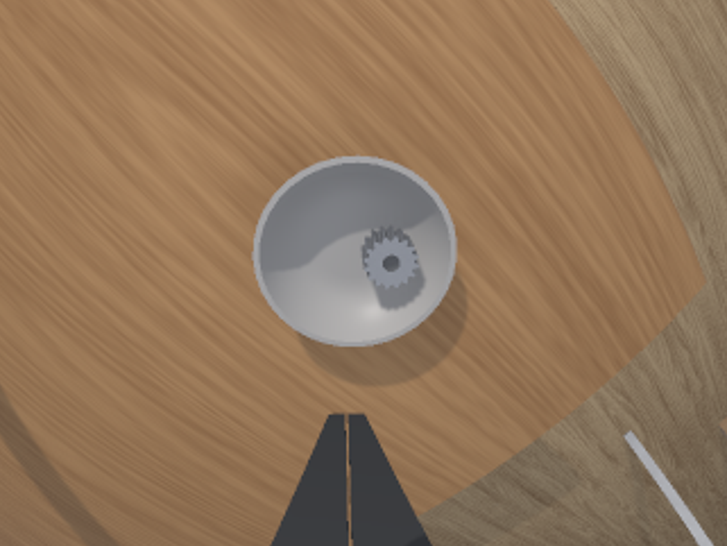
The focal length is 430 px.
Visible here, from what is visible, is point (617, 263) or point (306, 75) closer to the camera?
point (306, 75)

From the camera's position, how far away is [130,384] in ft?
0.833

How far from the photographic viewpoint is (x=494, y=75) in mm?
194

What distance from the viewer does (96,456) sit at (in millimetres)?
283

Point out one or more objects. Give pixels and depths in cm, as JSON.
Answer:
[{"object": "gear", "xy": [388, 248], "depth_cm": 20.1}, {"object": "bowl", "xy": [329, 245], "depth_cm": 22.0}]

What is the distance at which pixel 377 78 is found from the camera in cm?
19.2

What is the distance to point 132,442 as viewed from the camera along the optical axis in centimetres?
27.6

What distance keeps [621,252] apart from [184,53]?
275mm

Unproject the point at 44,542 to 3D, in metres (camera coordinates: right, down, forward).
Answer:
(-0.379, 0.336, 0.350)

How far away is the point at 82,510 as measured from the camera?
0.316 metres

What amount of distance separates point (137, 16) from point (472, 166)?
0.623 feet

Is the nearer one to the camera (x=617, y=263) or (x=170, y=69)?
(x=170, y=69)

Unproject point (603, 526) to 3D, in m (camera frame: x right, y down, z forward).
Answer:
(1.072, 1.156, 1.509)

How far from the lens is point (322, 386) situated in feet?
0.855

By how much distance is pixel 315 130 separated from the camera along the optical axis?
0.200 meters

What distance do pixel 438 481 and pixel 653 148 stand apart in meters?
0.961

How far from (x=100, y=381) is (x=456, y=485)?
27.5 centimetres
